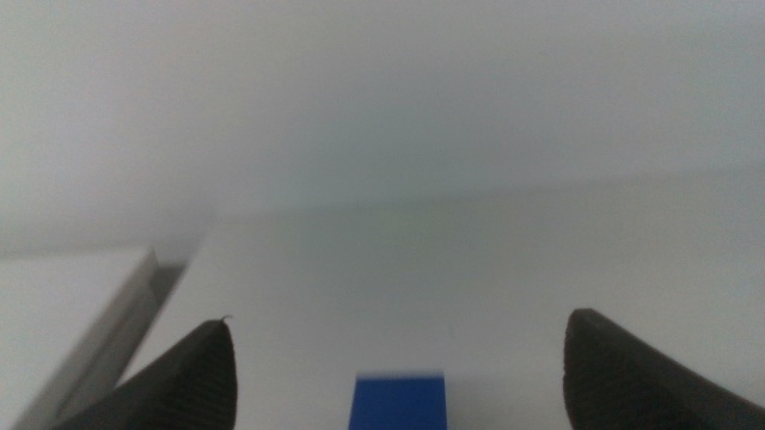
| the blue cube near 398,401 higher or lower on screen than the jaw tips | lower |
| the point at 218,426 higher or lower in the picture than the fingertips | lower |
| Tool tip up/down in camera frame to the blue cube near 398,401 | down |
